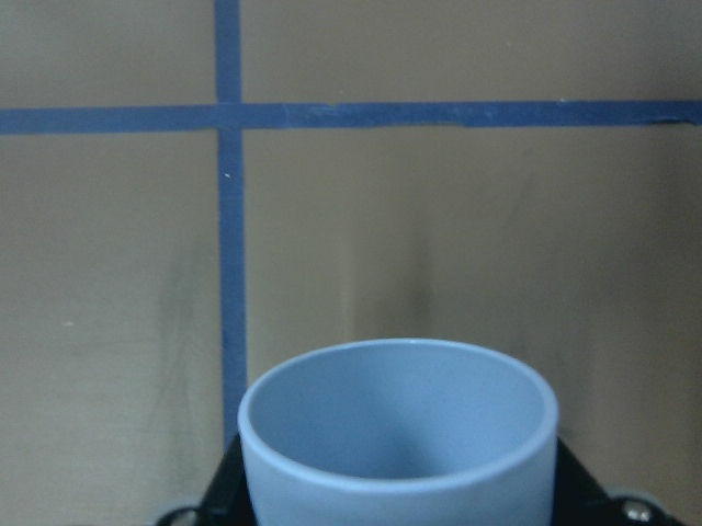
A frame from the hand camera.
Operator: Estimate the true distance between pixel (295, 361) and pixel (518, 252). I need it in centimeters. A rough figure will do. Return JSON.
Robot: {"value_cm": 10}
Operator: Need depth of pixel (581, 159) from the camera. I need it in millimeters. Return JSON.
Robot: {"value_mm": 204}
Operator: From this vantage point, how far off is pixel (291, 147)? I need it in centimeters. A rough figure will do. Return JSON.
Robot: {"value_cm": 21}
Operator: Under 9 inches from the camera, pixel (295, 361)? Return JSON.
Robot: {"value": true}
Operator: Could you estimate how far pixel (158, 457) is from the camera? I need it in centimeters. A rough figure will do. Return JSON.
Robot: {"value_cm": 21}
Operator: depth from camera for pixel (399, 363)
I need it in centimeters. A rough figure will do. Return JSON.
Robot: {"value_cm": 16}
